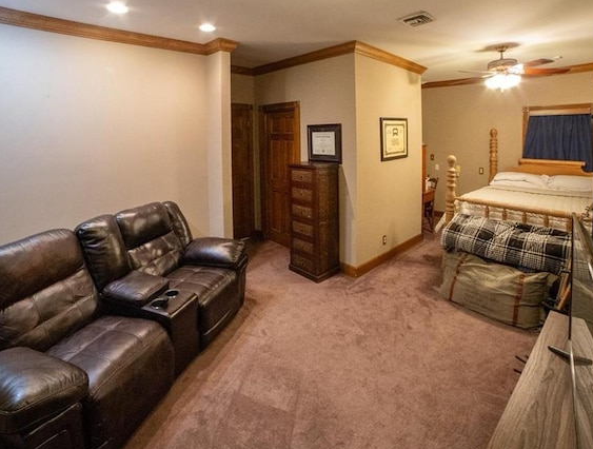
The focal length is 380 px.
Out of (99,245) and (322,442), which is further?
(99,245)

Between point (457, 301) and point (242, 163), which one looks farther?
point (242, 163)

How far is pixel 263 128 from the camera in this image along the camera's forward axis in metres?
5.54

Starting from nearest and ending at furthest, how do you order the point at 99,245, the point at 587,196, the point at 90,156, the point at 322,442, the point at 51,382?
the point at 51,382
the point at 322,442
the point at 99,245
the point at 90,156
the point at 587,196

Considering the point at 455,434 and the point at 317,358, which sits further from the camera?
the point at 317,358

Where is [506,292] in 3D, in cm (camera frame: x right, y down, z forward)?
(183, 59, 338)

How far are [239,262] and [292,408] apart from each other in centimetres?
144

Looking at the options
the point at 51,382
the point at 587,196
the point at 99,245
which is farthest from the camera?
the point at 587,196

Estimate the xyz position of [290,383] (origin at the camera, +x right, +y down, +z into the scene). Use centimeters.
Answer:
(-4, 107, 256)

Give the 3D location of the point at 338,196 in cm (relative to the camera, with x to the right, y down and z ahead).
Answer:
(49, -33, 444)

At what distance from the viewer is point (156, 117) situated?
3.80 m

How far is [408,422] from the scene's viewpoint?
2.23m

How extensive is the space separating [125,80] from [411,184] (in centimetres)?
383

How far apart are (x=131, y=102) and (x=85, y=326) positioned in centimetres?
218

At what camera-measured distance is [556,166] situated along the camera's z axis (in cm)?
584

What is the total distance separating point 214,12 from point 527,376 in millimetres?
3121

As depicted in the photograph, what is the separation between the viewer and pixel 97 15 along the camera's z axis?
2965 mm

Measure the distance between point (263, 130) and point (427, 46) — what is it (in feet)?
7.94

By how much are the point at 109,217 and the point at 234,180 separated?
271cm

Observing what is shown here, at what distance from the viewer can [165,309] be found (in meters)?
2.49

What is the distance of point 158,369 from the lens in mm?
2254

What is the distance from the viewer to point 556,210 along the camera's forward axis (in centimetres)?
408

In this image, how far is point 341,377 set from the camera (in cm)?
263
